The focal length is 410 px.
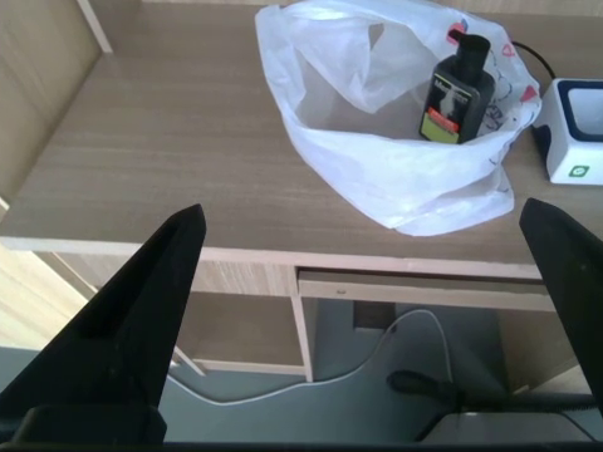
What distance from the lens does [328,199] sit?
455 millimetres

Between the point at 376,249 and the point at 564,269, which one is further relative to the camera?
the point at 376,249

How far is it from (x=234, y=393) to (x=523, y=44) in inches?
36.30

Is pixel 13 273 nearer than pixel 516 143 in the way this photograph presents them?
No

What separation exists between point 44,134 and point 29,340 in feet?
2.081

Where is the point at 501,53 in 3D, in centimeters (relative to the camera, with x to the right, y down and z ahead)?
(22.4, -19.4, 45.9)

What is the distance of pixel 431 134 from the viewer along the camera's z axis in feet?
1.597

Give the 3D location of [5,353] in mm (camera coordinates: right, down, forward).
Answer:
(-777, 336, 1115)

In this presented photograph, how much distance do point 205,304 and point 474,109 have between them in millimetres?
782

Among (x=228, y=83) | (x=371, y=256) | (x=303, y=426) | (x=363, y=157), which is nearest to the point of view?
(x=363, y=157)

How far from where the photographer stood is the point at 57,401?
0.072 meters

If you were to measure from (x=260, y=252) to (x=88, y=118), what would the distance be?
1.005 feet

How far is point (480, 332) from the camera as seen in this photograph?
1045 mm

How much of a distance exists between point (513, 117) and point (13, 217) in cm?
53.4

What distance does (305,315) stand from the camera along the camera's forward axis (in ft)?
2.181

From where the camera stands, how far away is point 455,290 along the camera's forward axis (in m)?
0.485

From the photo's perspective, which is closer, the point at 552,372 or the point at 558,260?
the point at 558,260

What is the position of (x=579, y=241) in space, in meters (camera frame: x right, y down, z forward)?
(0.067, 0.004, 0.097)

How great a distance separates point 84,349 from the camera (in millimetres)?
78

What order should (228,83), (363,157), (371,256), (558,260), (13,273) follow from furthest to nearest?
1. (13,273)
2. (228,83)
3. (371,256)
4. (363,157)
5. (558,260)

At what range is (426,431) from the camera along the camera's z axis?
92.1cm

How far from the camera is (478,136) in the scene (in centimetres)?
49.6

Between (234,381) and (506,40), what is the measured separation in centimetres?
89.9
